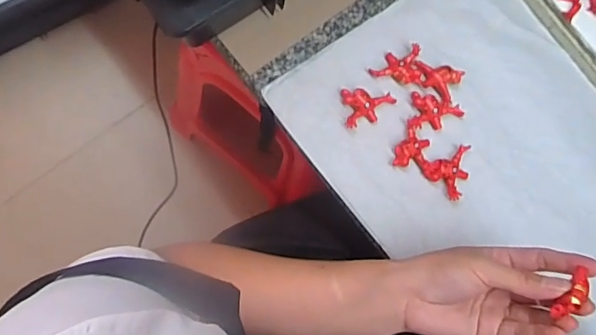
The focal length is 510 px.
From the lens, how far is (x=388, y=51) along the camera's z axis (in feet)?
1.480

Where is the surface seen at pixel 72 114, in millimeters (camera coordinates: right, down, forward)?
(-552, -129, 1241)

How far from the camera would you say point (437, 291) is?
0.339 meters

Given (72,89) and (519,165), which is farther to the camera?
(72,89)

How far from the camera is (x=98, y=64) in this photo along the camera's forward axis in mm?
1190

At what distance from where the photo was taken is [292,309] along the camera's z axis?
371mm

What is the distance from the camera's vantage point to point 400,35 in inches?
17.91

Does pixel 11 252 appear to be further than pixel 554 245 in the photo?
Yes

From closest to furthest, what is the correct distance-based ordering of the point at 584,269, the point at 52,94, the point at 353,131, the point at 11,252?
the point at 584,269 → the point at 353,131 → the point at 11,252 → the point at 52,94

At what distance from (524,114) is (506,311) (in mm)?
184

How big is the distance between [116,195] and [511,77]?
877 millimetres

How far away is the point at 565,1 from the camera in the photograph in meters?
0.457

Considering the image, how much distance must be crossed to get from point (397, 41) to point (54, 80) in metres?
1.001

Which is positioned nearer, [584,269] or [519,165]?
[584,269]

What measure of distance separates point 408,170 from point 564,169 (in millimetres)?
141

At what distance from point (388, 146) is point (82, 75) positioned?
982mm

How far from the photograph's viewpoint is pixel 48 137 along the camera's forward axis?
1.248 metres

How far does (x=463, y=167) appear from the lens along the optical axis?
0.441 metres

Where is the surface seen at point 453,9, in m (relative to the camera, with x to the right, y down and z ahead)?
(0.142, -0.144, 0.464)

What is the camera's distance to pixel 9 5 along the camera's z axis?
100.3 cm

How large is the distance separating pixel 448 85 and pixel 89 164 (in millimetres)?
915

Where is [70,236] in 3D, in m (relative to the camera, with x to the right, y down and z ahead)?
(-0.475, 0.144, 1.058)

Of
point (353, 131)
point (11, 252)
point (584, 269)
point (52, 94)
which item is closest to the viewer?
point (584, 269)
